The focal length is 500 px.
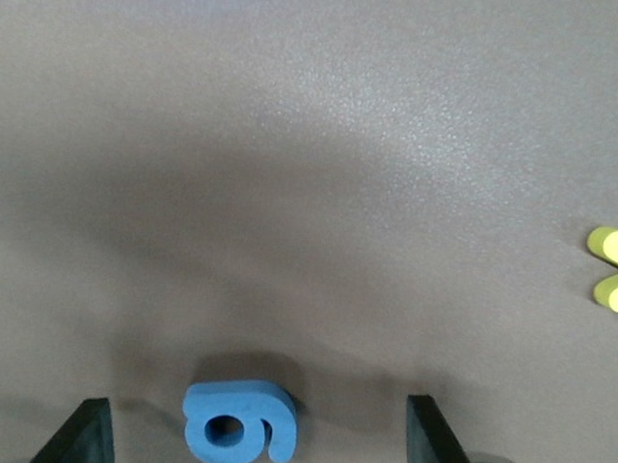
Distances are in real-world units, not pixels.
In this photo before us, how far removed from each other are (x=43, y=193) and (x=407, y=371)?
0.12 metres

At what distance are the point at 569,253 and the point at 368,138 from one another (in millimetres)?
69

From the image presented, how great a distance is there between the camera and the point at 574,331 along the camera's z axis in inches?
6.06

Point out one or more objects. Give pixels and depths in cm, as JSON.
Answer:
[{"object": "blue letter", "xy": [240, 420], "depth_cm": 15.4}]

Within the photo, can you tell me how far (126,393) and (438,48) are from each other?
0.455 feet

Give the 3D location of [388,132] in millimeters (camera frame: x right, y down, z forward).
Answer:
(22, -28, 143)

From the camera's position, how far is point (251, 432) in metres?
0.15

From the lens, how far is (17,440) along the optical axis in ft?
0.51

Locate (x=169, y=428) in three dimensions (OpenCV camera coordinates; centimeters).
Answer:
(-4.4, 6.2, 15.7)

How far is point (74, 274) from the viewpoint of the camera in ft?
0.49

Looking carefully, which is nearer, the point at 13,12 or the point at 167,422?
the point at 13,12

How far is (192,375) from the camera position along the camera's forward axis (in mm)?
154

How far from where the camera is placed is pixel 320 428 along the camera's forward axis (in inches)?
6.21

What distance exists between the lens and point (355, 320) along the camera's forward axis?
15.2 centimetres

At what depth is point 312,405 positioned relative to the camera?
0.513 ft
